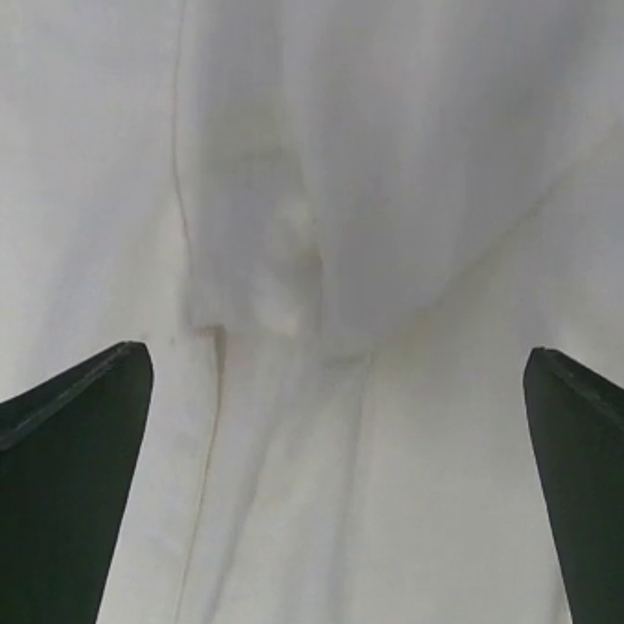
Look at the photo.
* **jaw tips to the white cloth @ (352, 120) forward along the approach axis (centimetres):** 7.2
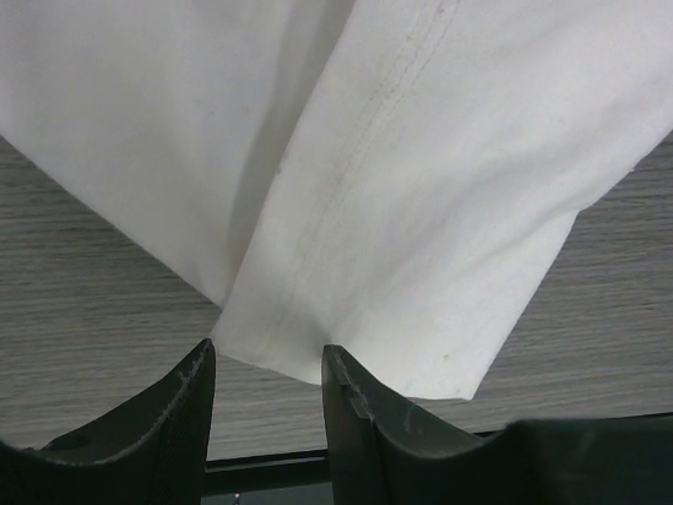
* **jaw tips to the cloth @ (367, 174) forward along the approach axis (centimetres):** 2.7
